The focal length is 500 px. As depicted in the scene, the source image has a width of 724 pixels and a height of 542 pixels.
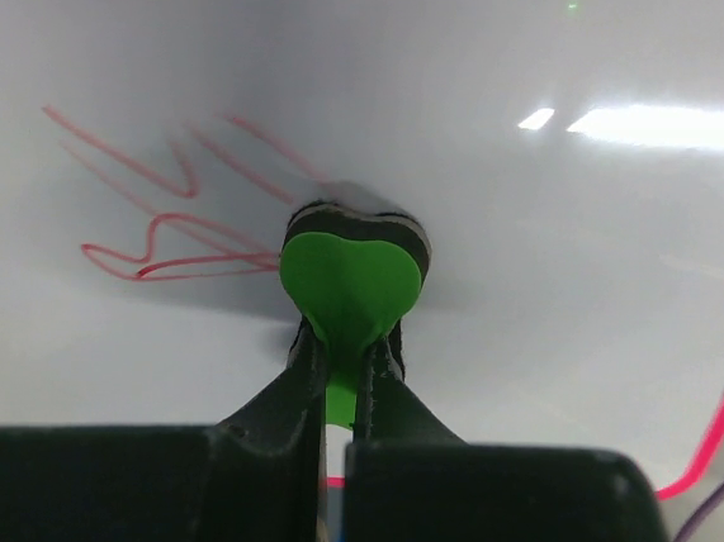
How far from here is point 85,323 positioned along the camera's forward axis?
158mm

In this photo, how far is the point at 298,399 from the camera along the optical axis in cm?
9.2

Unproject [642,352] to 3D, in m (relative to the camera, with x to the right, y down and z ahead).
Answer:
(0.086, 0.025, 0.149)

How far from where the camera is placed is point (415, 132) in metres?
0.12

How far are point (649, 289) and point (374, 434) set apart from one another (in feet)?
0.34

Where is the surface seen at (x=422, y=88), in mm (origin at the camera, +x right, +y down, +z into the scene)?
(14, -42, 115)

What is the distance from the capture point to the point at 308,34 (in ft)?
0.36

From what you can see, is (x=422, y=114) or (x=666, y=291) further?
(x=666, y=291)

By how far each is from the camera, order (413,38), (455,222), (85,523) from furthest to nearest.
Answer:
(455,222)
(413,38)
(85,523)

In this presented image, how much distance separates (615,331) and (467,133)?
3.02 inches

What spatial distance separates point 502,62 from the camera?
111 mm

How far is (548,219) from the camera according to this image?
0.13m

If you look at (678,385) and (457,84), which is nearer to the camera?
(457,84)

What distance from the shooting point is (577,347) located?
150 mm

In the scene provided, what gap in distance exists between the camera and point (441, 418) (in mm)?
170

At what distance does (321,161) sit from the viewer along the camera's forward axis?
0.410ft

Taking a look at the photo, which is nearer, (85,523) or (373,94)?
(85,523)

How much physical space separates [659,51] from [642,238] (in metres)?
0.05

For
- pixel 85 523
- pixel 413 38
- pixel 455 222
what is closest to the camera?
pixel 85 523

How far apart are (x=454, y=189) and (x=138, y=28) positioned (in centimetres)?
8.2

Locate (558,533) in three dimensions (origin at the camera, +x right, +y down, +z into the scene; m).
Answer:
(0.012, 0.017, 0.031)
